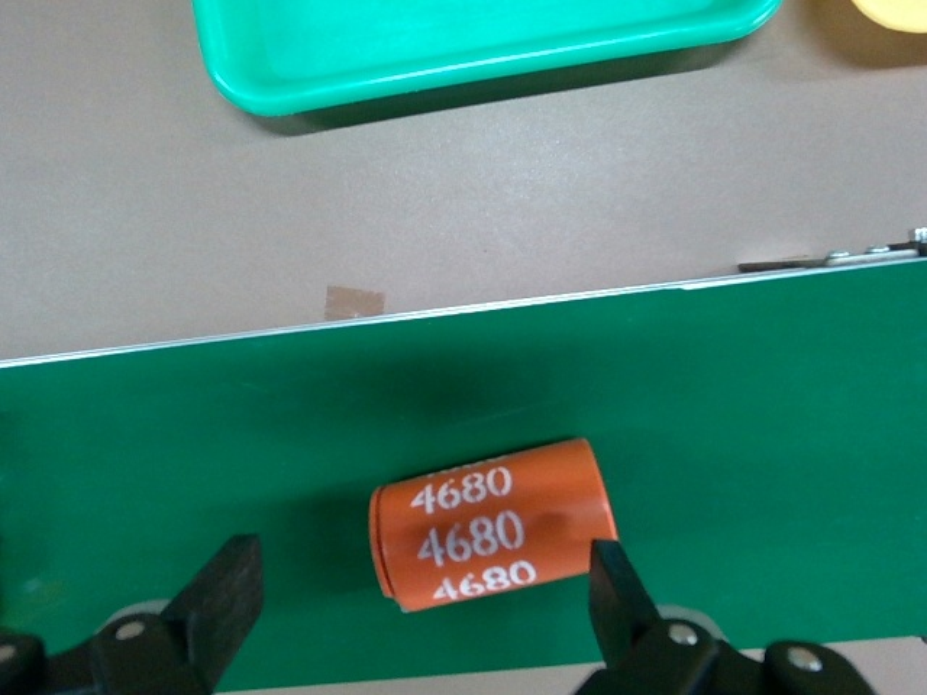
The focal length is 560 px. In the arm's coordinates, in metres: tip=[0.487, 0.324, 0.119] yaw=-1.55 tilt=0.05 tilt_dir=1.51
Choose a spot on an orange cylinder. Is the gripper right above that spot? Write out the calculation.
Orange cylinder: pixel (510, 521)
Where the gripper would land: (438, 518)
Gap right in the picture: about 0.024 m
Gap up in the picture: about 0.000 m
Picture right, in the arm's axes = (cos(yaw), sin(yaw)) = (cos(-1.55), sin(-1.55)) = (0.021, -1.000)
Picture up, in the arm's axes = (-sin(yaw), cos(yaw)) = (1.000, 0.021)
Move = gap right * picture right + gap up * picture up = 0.024 * (0.021, -1.000) + 0.000 * (1.000, 0.021) = (0.001, -0.024) m
New position = tip + move = (0.487, 0.324) + (0.001, -0.024) = (0.488, 0.300) m
Distance to move = sqrt(0.001^2 + (-0.024)^2) = 0.024 m
Lined up (within 0.02 m)? 0.024 >= 0.02, so no
